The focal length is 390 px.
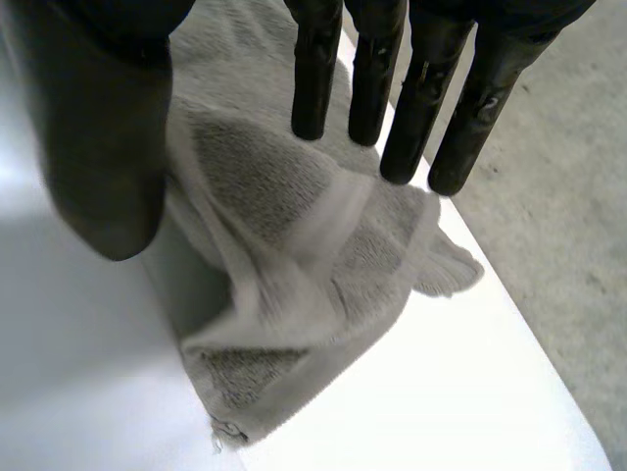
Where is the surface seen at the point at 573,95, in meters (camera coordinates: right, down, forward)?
(0.349, -0.181, 0.506)

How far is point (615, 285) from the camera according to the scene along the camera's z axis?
516mm

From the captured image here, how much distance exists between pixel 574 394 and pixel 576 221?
0.840 ft

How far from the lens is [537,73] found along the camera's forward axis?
0.52m

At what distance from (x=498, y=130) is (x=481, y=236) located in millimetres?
160

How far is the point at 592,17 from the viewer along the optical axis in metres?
0.48

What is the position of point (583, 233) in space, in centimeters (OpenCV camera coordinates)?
(37.6, 0.1, 52.5)

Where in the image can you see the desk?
[441,393]

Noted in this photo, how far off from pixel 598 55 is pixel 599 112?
0.07 meters

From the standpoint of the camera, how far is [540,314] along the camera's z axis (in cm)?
56.9

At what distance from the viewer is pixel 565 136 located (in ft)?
1.70

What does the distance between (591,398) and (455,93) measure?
0.49 meters

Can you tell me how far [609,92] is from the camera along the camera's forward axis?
19.12 inches

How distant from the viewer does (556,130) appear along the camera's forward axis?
1.711 ft

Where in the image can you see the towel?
(293, 255)

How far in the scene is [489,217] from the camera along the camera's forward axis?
585 mm
